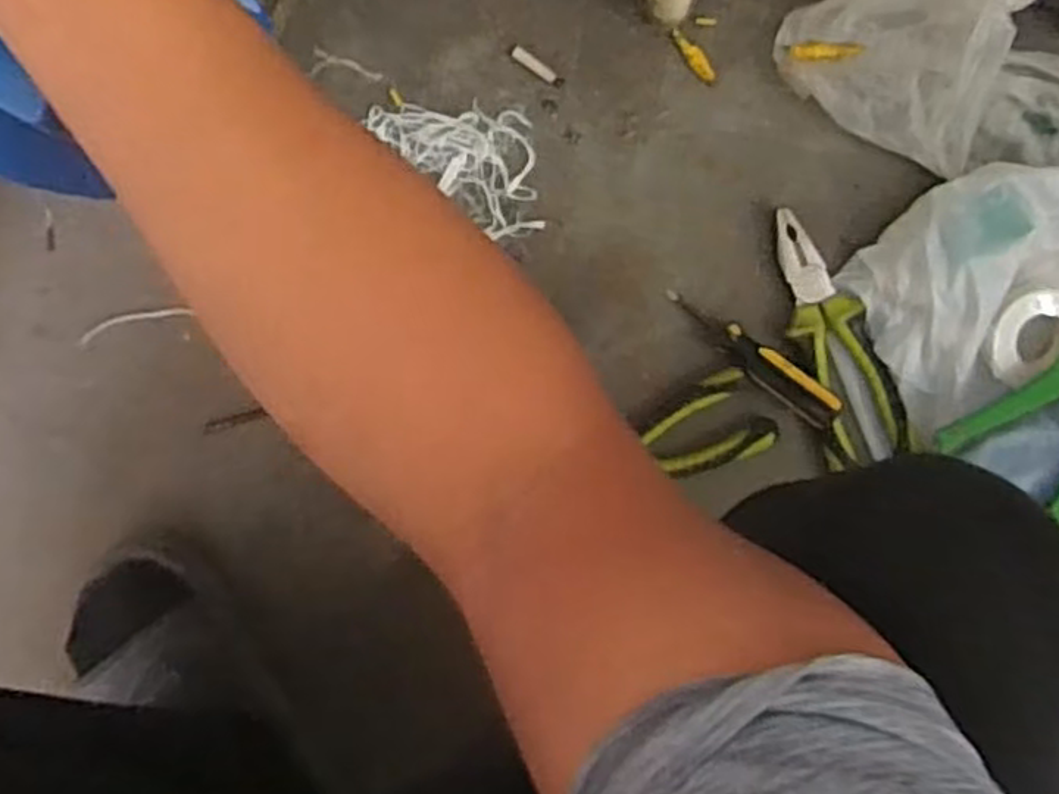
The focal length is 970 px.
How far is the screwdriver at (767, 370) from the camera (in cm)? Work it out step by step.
Opposite edges: (676, 296), (839, 416)
Real size across the view: about 13.6 cm
Size in pixels = sqrt((839 - 676)^2 + (416 - 296)^2) = 202 px
Distance from the camera = focal length * real size / size in pixels = 970 * 13.6 / 202 = 65.3 cm
